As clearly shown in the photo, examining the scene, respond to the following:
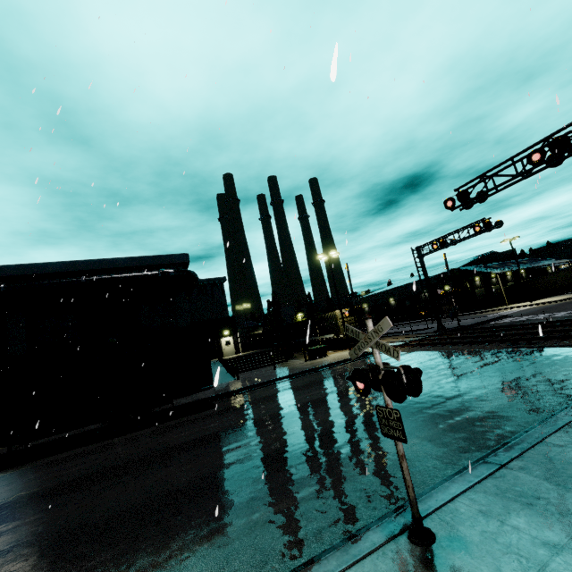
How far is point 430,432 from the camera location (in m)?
7.24

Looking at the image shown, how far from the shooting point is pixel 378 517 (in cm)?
460

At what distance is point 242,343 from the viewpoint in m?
37.6

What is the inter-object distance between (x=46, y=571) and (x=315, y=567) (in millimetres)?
4953

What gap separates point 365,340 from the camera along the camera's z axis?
4.07 meters

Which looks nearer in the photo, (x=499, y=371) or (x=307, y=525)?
(x=307, y=525)

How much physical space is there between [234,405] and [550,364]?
546 inches

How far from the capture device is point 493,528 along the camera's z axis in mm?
3584

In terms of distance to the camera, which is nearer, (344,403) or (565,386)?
(565,386)

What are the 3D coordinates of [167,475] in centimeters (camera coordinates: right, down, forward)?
(-326, 523, 788)

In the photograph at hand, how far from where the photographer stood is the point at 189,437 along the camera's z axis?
1105cm

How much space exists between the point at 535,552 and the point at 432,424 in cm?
470

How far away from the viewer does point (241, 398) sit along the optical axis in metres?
16.7

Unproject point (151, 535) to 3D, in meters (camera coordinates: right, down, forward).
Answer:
(-2.51, 4.66, 5.34)

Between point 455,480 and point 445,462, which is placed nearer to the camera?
point 455,480

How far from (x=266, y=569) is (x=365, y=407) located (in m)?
6.94

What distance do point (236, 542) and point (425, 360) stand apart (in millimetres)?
14822

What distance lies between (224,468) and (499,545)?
20.3ft

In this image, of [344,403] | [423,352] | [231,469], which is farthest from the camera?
[423,352]

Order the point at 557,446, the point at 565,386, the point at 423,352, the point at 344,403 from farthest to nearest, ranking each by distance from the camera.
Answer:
the point at 423,352 → the point at 344,403 → the point at 565,386 → the point at 557,446

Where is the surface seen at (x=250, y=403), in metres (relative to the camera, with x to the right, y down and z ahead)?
(-1.82, 6.07, 14.77)

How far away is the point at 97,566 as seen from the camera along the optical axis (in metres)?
4.80

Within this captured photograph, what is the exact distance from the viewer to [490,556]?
127 inches
